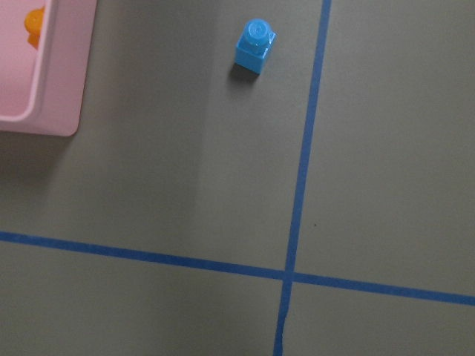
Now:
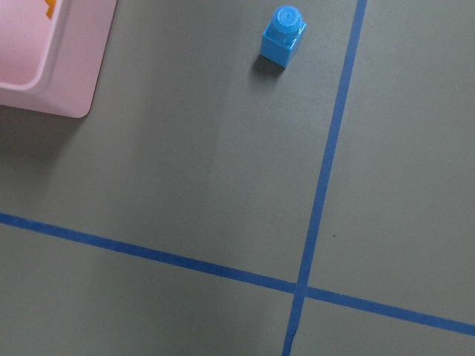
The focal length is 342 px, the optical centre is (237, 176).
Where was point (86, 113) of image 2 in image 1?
[75, 131]
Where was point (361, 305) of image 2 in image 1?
[343, 285]
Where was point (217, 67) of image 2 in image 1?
[195, 77]
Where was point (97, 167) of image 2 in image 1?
[91, 180]
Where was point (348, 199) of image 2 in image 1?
[325, 191]
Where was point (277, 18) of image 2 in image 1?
[249, 32]
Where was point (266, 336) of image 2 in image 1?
[261, 320]
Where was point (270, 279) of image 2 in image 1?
[260, 270]
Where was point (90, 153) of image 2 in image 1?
[83, 167]
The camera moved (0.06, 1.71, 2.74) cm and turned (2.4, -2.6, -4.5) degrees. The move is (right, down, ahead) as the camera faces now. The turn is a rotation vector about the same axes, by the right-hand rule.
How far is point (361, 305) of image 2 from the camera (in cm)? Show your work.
Same point in image 1: (343, 285)
Lens distortion: small
Without the rotation = (343, 285) rotated by (-2.4, 2.6, 4.5) degrees = (352, 312)
Shift in x = 352 − 361 = -9 px, too small to triangulate
Depth by eye ≈ 32.2 cm
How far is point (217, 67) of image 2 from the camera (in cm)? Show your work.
Same point in image 1: (195, 77)
Lens distortion: small
Without the rotation = (195, 77) rotated by (-2.4, 2.6, 4.5) degrees = (218, 90)
Shift in y = 90 − 67 = 23 px
Pixels from centre = 90 − 176 = -86 px
Depth = (focal length × move down − pixels from centre × move ahead) / shift = (342 × 1.71 − (-86) × 2.74) / 23 = (584.82 − (-235.64)) / 23 = 820.46 / 23 = 35.7 cm
